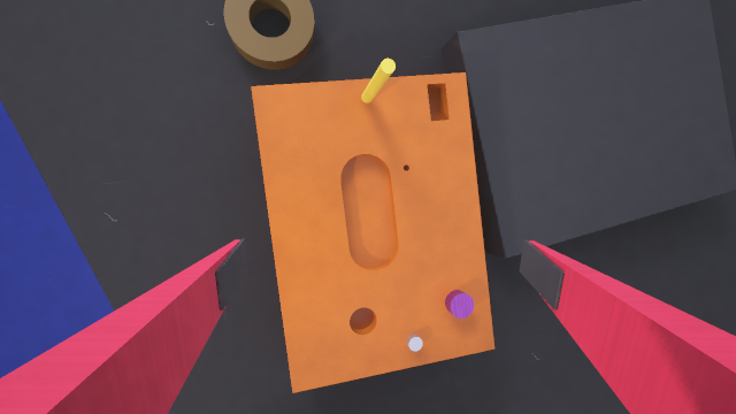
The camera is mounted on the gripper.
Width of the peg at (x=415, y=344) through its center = 0.011 metres
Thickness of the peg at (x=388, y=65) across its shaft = 0.008 metres
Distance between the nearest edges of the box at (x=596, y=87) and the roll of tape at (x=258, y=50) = 0.115 metres
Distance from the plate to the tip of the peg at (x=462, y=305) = 0.010 metres
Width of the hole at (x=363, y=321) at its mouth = 0.020 metres
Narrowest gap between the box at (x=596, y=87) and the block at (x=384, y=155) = 0.014 metres
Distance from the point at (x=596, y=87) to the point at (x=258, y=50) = 0.291 metres
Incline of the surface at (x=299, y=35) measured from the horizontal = 0 degrees
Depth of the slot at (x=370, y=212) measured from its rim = 0.007 metres
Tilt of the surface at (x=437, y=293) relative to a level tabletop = 0 degrees
